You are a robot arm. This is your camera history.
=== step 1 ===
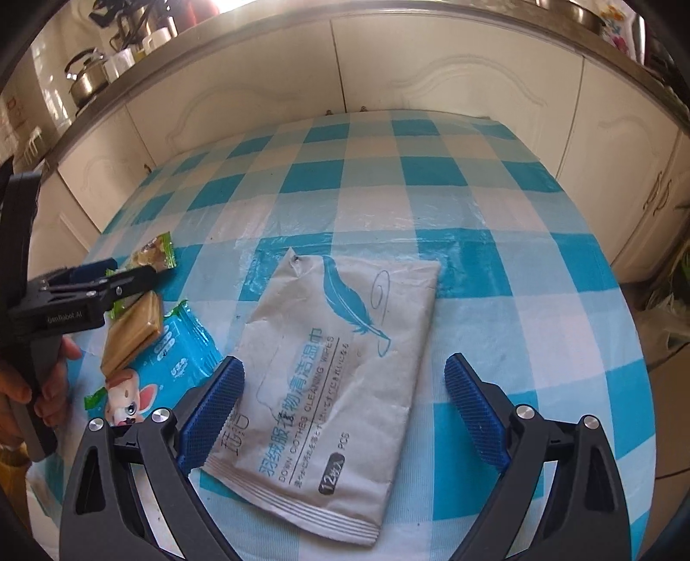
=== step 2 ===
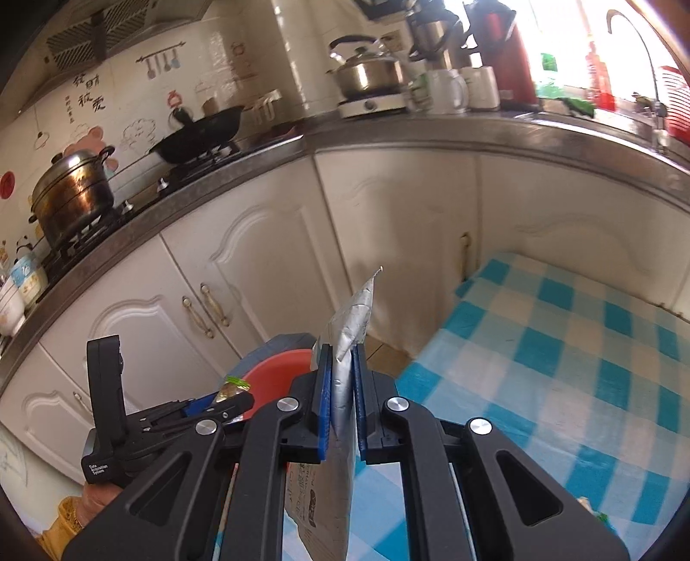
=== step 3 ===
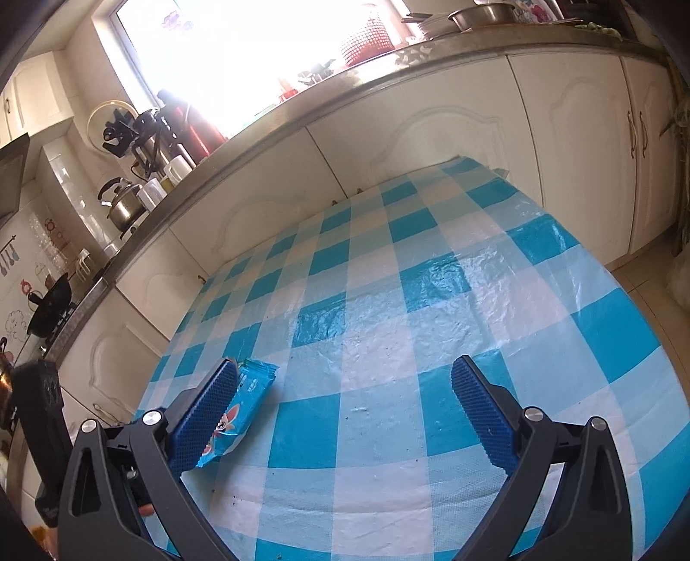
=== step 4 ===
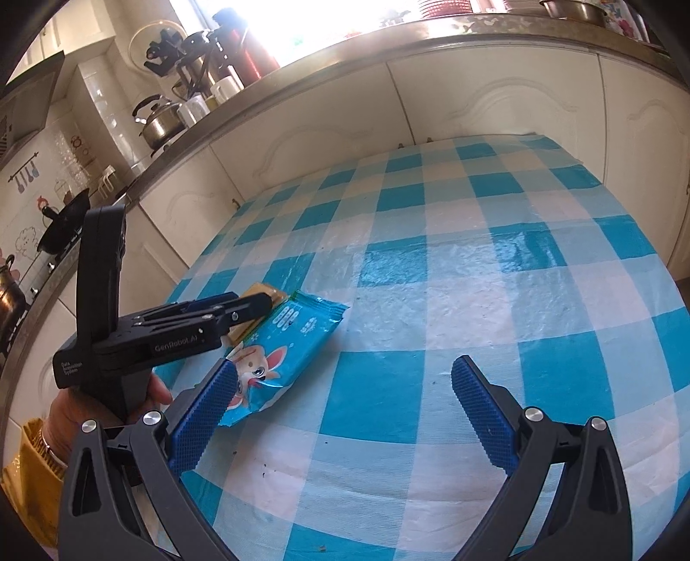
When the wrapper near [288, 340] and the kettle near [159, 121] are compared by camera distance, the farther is the kettle.
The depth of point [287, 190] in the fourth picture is 46.3 centimeters.
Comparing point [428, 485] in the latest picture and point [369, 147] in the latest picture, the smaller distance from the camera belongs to point [428, 485] in the latest picture.
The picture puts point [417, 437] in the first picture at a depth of 10.1 centimeters.
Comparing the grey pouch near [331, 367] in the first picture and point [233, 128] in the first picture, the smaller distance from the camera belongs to the grey pouch near [331, 367] in the first picture.
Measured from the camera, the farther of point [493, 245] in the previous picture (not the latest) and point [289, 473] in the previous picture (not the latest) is point [493, 245] in the previous picture (not the latest).
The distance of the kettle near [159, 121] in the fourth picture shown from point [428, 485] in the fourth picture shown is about 113.0 centimeters.
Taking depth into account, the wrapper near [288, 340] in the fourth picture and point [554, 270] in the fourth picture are 19.5 centimeters apart.
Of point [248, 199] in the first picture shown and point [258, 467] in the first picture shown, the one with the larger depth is point [248, 199] in the first picture shown.
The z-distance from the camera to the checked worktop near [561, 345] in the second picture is 22.7 centimeters.
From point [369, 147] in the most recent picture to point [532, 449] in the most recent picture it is 48.4 centimeters.
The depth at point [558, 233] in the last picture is 16.6 centimeters.
